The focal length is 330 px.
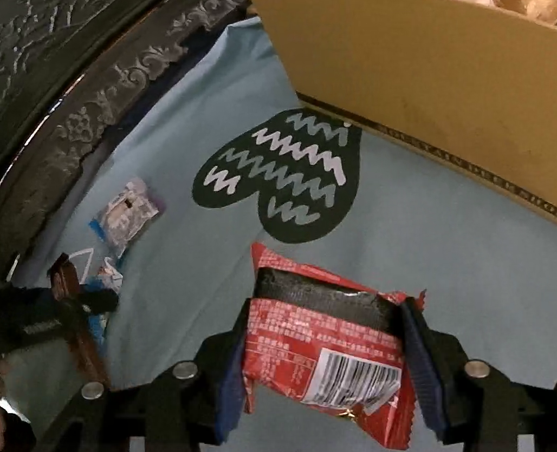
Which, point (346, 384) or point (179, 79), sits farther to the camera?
point (179, 79)

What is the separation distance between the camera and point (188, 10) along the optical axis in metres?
0.33

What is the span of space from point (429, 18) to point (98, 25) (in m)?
0.34

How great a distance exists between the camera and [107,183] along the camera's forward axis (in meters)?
0.32

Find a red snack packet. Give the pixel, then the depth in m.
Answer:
[326, 355], 0.095 m

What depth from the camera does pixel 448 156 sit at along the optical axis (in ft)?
0.60

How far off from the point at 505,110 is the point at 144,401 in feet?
0.57

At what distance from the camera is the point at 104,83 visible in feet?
0.99

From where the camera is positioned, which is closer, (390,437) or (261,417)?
(390,437)

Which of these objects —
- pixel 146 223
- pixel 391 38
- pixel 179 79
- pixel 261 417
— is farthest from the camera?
pixel 179 79

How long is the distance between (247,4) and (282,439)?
44.8 centimetres

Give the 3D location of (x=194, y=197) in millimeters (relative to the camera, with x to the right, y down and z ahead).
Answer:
(-72, -24, 275)

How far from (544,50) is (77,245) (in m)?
0.39

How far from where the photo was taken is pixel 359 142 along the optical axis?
229 millimetres

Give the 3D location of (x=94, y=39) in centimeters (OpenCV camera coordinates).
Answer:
(-21.3, -19.9, 28.5)

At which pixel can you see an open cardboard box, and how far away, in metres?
(499, 111), 0.123 metres

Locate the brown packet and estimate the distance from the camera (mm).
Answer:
[65,285], 212 mm

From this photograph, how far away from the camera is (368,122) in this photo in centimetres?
22.1

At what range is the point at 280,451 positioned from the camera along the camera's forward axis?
0.15m

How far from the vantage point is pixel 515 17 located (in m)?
0.08
